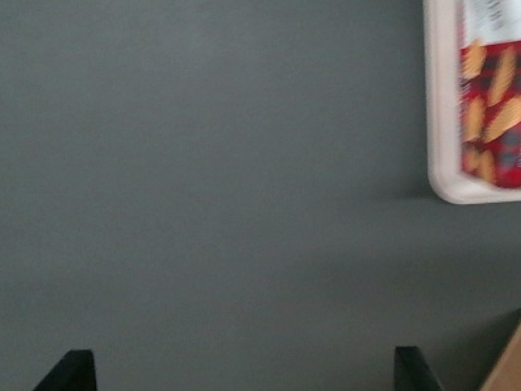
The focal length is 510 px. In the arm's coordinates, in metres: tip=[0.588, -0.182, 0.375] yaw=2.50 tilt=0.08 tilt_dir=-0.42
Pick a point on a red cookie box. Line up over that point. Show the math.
Red cookie box: at (503, 52)
Going straight down, the gripper lands at: (291, 175)
Error right in the picture: about 0.174 m
Error up in the picture: about 0.114 m
Picture right, in the arm's axes = (cos(yaw), sin(yaw)) = (cos(2.50), sin(2.50)) = (-0.801, 0.598)
Picture up, in the arm's axes = (-sin(yaw), cos(yaw)) = (-0.598, -0.801)
Move = error right * picture right + error up * picture up = 0.174 * (-0.801, 0.598) + 0.114 * (-0.598, -0.801) = (-0.208, 0.013) m
Target = tip + move = (0.588, -0.182) + (-0.208, 0.013) = (0.380, -0.169) m
Length of the move = sqrt((-0.208)^2 + 0.013^2) = 0.208 m
Lined up already (within 0.02 m)? 0.208 >= 0.02, so no
